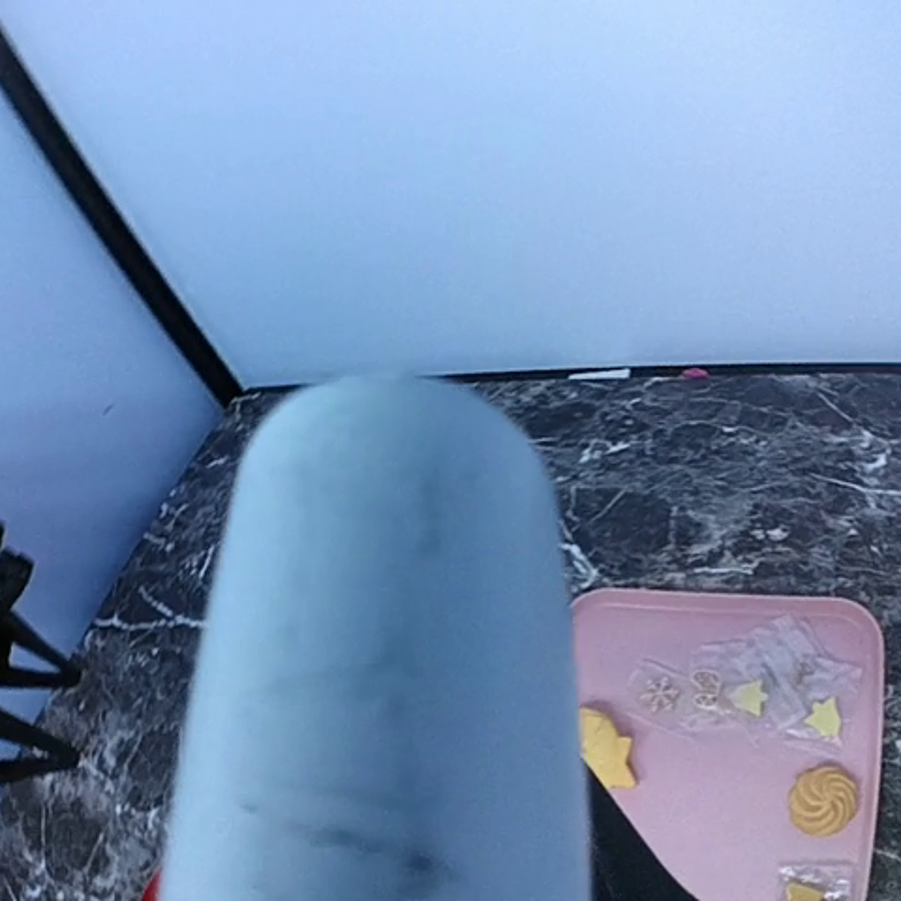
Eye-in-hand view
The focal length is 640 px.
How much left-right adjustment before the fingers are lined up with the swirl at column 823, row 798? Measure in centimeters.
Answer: It's 21.7 cm right.
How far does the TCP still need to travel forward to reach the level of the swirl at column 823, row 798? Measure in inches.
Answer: I'd say 4.0 in.
